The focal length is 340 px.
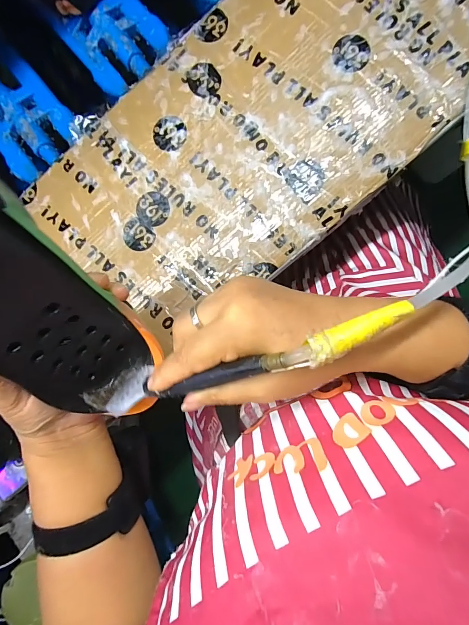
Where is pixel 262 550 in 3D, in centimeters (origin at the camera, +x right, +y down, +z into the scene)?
(1.3, 11.2, 15.9)

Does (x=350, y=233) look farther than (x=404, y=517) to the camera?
Yes

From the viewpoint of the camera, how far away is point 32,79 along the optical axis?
15.85 inches

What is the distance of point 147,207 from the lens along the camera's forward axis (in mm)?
343

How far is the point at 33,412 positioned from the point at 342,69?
38.6 centimetres

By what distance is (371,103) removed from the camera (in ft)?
1.032

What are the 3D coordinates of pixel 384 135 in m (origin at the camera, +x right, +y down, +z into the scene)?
(0.139, -0.163, 0.313)

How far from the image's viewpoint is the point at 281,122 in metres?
0.325

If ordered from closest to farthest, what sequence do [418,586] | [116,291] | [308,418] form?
1. [418,586]
2. [308,418]
3. [116,291]

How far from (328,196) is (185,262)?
151 millimetres

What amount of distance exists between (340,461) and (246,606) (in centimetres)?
7.5

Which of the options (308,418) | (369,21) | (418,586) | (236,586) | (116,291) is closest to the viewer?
(418,586)

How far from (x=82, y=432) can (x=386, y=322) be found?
0.241 m

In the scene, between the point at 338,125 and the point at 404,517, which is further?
the point at 338,125

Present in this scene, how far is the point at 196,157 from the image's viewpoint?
1.099ft

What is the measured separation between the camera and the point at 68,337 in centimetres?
22.2

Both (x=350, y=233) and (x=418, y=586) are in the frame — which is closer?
(x=418, y=586)

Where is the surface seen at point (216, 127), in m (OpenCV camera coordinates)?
(-0.018, -0.181, 0.332)

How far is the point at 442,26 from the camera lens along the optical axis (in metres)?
0.306

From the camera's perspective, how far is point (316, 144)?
12.63 inches

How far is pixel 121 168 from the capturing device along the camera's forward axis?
34.5 cm

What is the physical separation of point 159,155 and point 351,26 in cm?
21.3

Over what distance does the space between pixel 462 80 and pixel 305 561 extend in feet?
1.286
